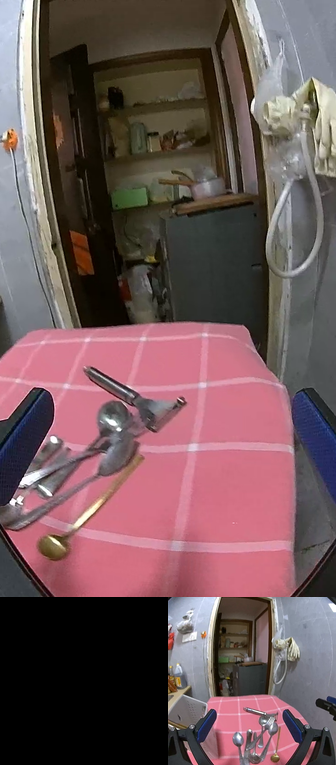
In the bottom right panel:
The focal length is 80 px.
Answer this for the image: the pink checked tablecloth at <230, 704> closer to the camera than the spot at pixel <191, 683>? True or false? true
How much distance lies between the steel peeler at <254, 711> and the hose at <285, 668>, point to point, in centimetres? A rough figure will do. Between the steel peeler at <254, 711> and the hose at <285, 668>, the distance is 64 centimetres.
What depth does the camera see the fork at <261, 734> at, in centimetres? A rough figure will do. The fork at <261, 734> sits 24 centimetres from the camera.
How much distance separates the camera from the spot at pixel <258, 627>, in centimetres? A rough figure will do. Along the camera's viewing axis, the spot at pixel <258, 627> is 157 centimetres out.
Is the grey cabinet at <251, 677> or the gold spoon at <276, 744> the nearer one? Between the gold spoon at <276, 744> and the grey cabinet at <251, 677>, the nearer to the camera turns out to be the gold spoon.
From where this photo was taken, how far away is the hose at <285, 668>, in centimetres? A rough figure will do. Looking through the camera, the hose at <285, 668> is about 81 centimetres away.
